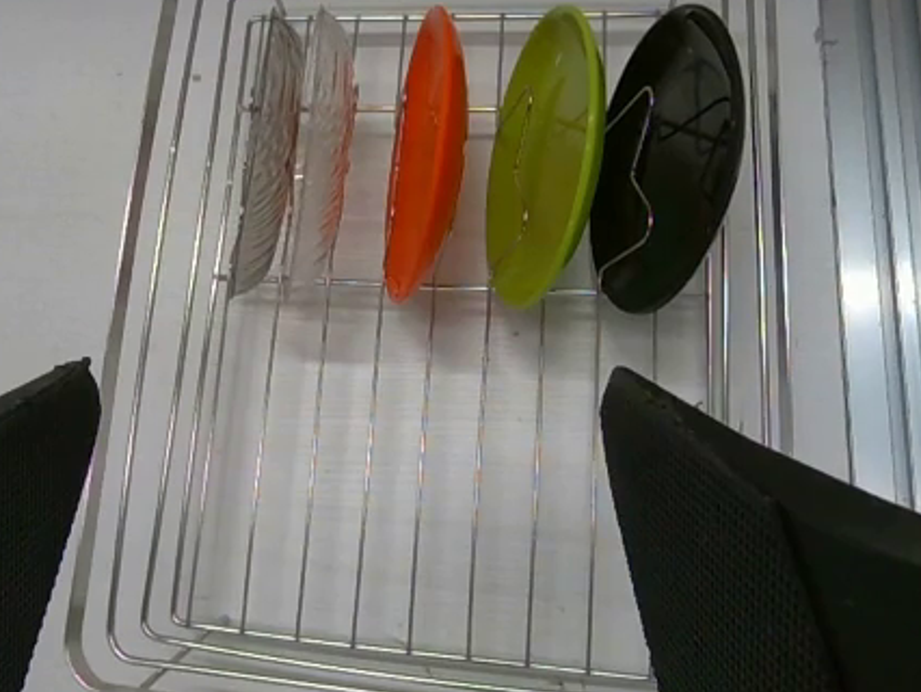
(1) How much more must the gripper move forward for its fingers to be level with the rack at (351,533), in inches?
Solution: Estimated 4.4 inches.
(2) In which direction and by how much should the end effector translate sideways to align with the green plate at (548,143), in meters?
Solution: 0.083 meters to the right, approximately.
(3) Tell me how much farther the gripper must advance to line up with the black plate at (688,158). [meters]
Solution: Around 0.200 meters forward.
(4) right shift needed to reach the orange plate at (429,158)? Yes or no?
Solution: yes
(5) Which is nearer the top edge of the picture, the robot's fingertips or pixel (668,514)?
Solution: The robot's fingertips are closer to the top edge than pixel (668,514).
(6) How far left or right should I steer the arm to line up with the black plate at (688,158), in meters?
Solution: Estimate: 0.140 meters to the right.
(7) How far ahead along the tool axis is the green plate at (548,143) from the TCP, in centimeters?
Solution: About 23.0 centimeters along the axis.
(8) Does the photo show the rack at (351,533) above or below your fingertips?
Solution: In the photo, the rack at (351,533) is below the fingertips.
